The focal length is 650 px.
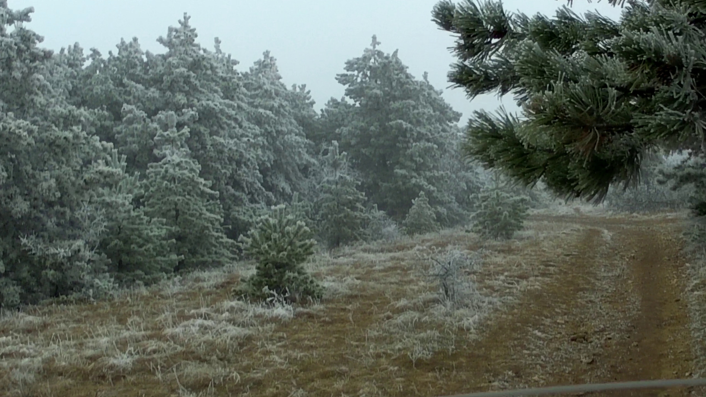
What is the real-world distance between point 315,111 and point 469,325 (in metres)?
19.5

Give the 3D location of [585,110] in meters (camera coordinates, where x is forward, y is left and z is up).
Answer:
(2.11, -0.76, 0.29)

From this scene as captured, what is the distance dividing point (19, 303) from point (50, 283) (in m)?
0.69

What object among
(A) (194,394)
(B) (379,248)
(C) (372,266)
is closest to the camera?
(A) (194,394)

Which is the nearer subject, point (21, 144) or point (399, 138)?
point (21, 144)

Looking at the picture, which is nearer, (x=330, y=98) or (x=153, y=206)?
(x=153, y=206)

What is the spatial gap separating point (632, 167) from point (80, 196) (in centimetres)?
1026

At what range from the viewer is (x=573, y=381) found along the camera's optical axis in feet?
16.6

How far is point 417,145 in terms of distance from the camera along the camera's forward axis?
69.5ft

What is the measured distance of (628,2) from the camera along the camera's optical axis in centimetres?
371

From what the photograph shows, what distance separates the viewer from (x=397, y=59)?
22278 millimetres

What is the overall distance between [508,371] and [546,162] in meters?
3.46

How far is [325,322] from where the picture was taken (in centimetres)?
772

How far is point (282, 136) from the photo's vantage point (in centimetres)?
2203

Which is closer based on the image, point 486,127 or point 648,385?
point 648,385

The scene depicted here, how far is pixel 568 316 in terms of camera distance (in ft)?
24.4

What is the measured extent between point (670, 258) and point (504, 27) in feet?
32.1

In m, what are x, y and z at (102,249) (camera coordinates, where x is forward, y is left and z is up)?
(12.60, 4.78, -0.96)

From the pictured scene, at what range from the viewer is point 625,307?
761cm

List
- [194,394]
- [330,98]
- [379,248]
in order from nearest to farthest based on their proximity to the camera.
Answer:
1. [194,394]
2. [379,248]
3. [330,98]

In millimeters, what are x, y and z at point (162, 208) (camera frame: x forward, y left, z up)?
(14482, 4206, -212)

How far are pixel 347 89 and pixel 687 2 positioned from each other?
70.4ft

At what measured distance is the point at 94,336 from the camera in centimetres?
742
